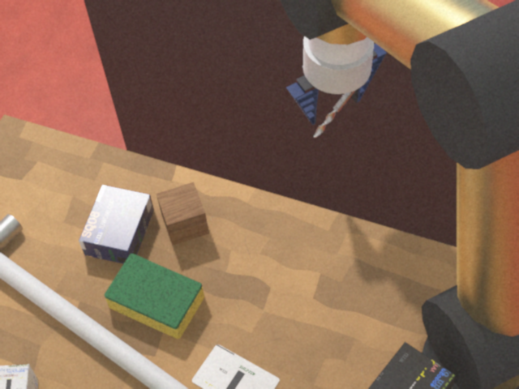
camera depth of the sponge @ (155,296): 119 cm
depth order the surface at (15,85) vs the surface at (105,196) - farther: The surface at (15,85)
camera-to-card @ (232,373) distance: 117 cm
the box @ (116,224) depth value: 124 cm
depth to the surface at (188,211): 123 cm
distance camera to the surface at (482,215): 87 cm
depth to the surface at (177,327): 117 cm
the surface at (238,386) camera distance: 116 cm
